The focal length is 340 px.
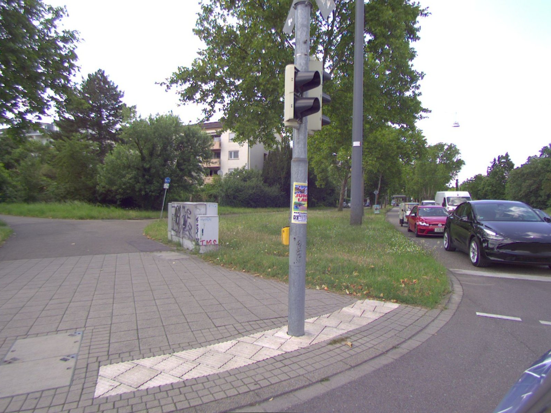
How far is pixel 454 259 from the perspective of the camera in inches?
371

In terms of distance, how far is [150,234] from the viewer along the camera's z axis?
44.6 ft

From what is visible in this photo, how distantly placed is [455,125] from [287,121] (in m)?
30.7

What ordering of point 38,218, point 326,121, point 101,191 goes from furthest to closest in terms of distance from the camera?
point 101,191, point 38,218, point 326,121

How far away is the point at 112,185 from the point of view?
1119 inches

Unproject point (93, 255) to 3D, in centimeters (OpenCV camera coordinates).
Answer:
(-492, 129, 906)

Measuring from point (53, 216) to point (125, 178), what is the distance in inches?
267

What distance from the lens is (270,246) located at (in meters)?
9.71

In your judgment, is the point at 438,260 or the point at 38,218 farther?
the point at 38,218

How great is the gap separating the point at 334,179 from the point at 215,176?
21.4 meters

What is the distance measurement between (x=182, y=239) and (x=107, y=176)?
20.7 m

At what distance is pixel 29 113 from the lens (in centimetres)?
1383

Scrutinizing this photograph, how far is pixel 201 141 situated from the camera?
31.3m

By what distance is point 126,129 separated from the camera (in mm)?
24762

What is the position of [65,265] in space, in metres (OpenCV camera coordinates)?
(-4.93, 1.33, 7.83)

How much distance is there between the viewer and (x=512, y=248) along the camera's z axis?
786 cm

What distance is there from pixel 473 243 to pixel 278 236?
5974mm

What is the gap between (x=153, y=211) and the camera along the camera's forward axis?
2825 centimetres

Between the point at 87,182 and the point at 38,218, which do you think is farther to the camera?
the point at 87,182

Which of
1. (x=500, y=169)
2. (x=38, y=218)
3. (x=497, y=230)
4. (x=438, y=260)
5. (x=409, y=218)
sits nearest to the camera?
(x=497, y=230)

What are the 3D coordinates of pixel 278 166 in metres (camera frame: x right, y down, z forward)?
(0.38, -5.80, 51.17)

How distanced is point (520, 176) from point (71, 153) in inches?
2837

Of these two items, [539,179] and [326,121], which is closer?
[326,121]
